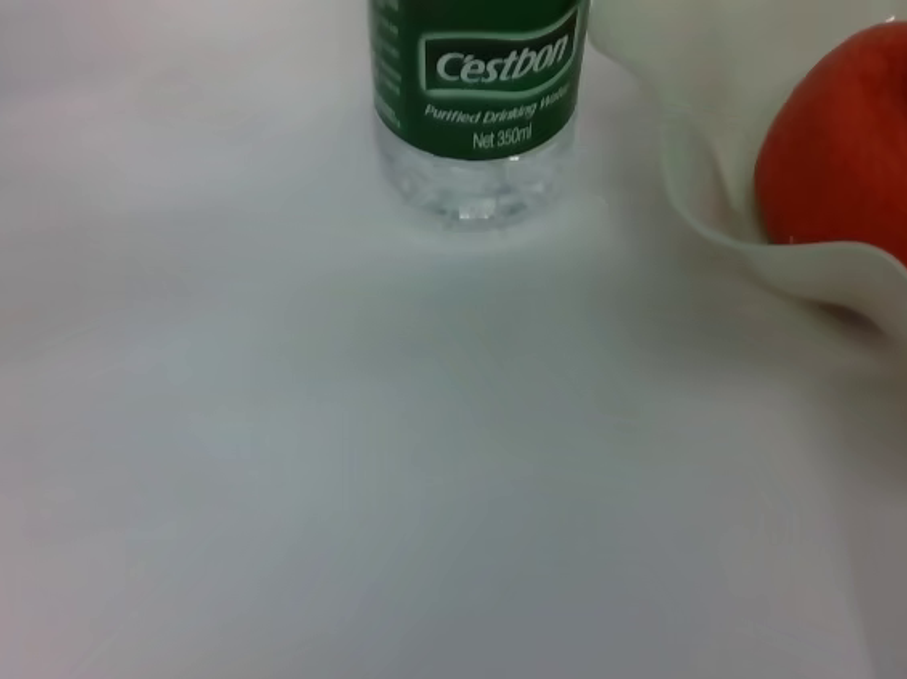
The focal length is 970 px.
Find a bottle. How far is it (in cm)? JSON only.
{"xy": [474, 76], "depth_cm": 24.9}
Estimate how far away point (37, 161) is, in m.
0.31
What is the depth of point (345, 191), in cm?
30.6
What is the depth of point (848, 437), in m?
0.25
